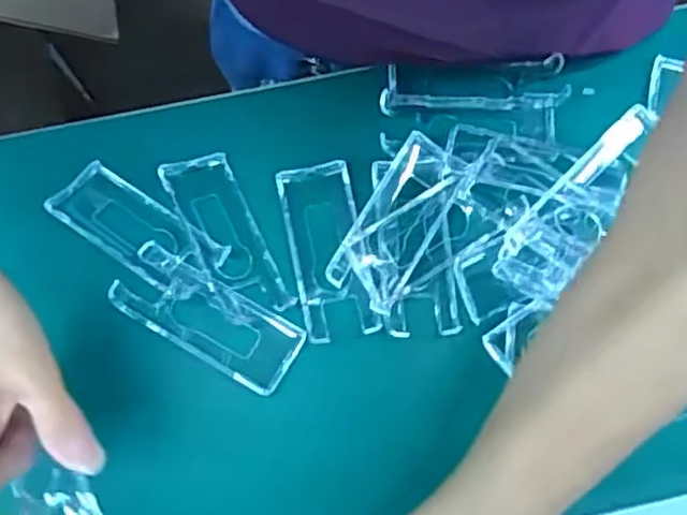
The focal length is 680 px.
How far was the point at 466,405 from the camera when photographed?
39.4 centimetres

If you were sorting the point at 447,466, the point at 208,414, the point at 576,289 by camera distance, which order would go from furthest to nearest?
the point at 208,414, the point at 447,466, the point at 576,289

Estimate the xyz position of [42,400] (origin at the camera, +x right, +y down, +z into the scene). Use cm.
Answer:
(-13.0, 6.2, 29.1)

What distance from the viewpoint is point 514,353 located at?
0.39 meters

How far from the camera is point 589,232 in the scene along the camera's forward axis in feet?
1.28

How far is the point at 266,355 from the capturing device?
39.3 cm

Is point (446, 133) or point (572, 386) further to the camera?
point (446, 133)

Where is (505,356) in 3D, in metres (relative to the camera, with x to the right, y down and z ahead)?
(0.092, 0.057, 0.385)

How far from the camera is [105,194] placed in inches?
16.45

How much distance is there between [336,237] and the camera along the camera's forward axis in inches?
16.11

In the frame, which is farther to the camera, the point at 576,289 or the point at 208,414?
the point at 208,414

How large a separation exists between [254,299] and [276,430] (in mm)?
85

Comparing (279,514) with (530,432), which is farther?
(279,514)

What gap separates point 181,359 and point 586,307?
10.40 inches

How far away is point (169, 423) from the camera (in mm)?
422

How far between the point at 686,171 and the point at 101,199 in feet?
1.06

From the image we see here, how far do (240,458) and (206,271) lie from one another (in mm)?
119

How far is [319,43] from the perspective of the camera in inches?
17.52

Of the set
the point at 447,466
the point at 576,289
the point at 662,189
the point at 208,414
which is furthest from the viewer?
the point at 208,414

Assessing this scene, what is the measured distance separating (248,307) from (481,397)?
145 millimetres

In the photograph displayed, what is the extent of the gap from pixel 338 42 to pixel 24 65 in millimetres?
505

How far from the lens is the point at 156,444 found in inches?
16.45

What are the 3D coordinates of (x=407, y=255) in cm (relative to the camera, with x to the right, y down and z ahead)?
(3.8, -0.1, 40.2)
